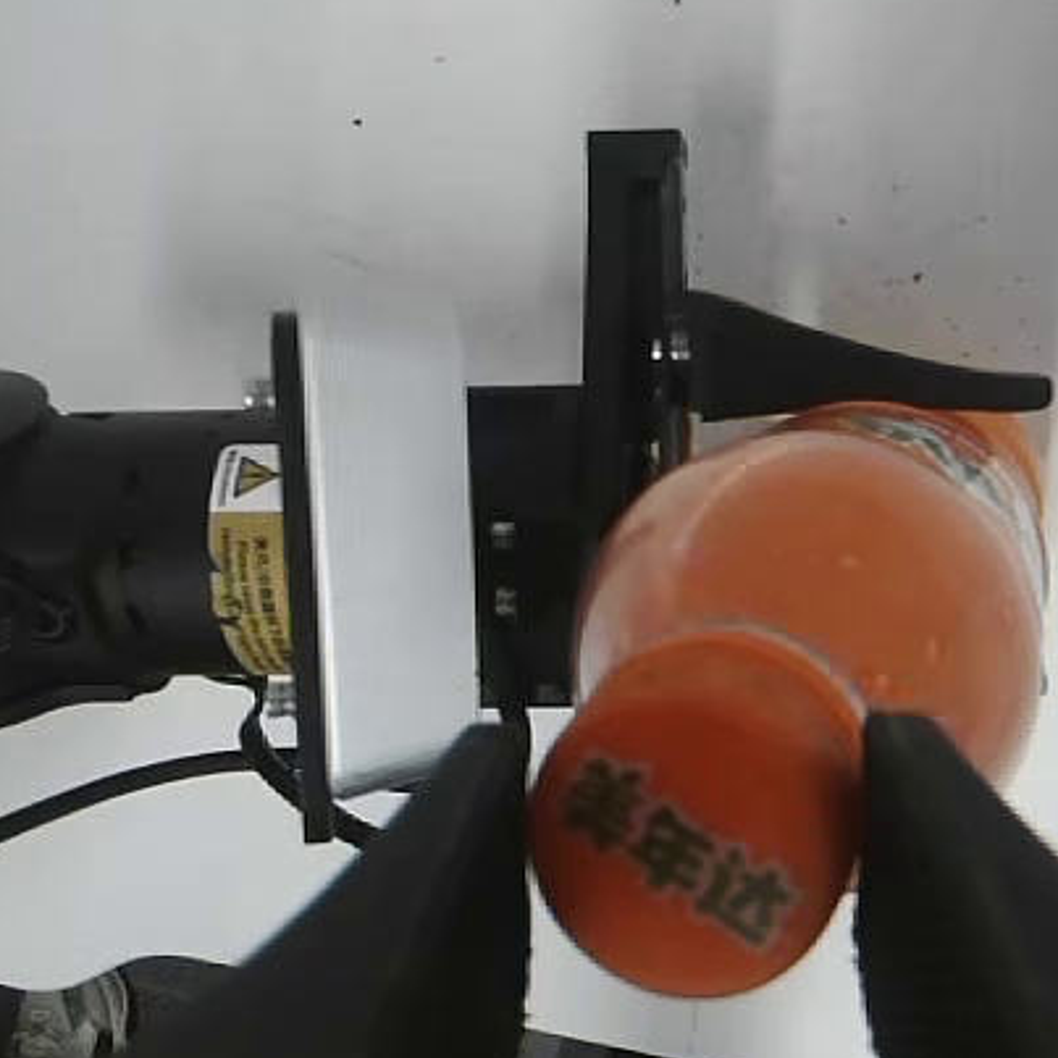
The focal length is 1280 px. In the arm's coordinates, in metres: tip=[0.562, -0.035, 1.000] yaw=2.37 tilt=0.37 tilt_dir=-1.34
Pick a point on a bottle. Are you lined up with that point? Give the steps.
Bottle: pixel (841, 565)
Going straight down, the gripper lands at: (697, 811)
Offset right in the image ~ 0.009 m
Offset up in the image ~ 0.019 m
Image right, in the arm's axes = (cos(yaw), sin(yaw)) = (cos(2.37), sin(2.37)) = (-0.717, 0.697)
Image up, in the arm's axes = (-sin(yaw), cos(yaw)) = (-0.697, -0.717)
Move = offset right * image right + offset up * image up = 0.009 * (-0.717, 0.697) + 0.019 * (-0.697, -0.717) = (-0.020, -0.007) m
New position = tip + move = (0.562, -0.035) + (-0.020, -0.007) = (0.542, -0.042) m
Distance to move = sqrt((-0.020)**2 + (-0.007)**2) = 0.021 m
Lined up (within 0.02 m)? 0.021 >= 0.02, so no
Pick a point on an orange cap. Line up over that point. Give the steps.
Orange cap: pixel (694, 812)
Going straight down, the gripper lands at: (697, 811)
Offset right in the image ~ 0.004 m
Offset up in the image ~ 0.007 m
Image right, in the arm's axes = (cos(yaw), sin(yaw)) = (cos(2.37), sin(2.37)) = (-0.717, 0.697)
Image up, in the arm's axes = (-sin(yaw), cos(yaw)) = (-0.697, -0.717)
Move = offset right * image right + offset up * image up = 0.004 * (-0.717, 0.697) + 0.007 * (-0.697, -0.717) = (-0.008, -0.002) m
New position = tip + move = (0.562, -0.035) + (-0.008, -0.002) = (0.554, -0.037) m
Distance to move = sqrt((-0.008)**2 + (-0.002)**2) = 0.008 m
Lined up to begin with (within 0.02 m)? 0.008 < 0.02, so yes
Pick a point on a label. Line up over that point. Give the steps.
Label: pixel (245, 500)
Going straight down, the gripper lands at: (697, 811)
Offset right in the image ~ -0.109 m
Offset up in the image ~ 0.007 m
Image right, in the arm's axes = (cos(yaw), sin(yaw)) = (cos(2.37), sin(2.37)) = (-0.717, 0.697)
Image up, in the arm's axes = (-sin(yaw), cos(yaw)) = (-0.697, -0.717)
Move = offset right * image right + offset up * image up = -0.109 * (-0.717, 0.697) + 0.007 * (-0.697, -0.717) = (0.073, -0.081) m
New position = tip + move = (0.562, -0.035) + (0.073, -0.081) = (0.635, -0.116) m
Distance to move = sqrt(0.073**2 + (-0.081)**2) = 0.109 m
Lined up to begin with (within 0.02 m)? 0.109 >= 0.02, so no
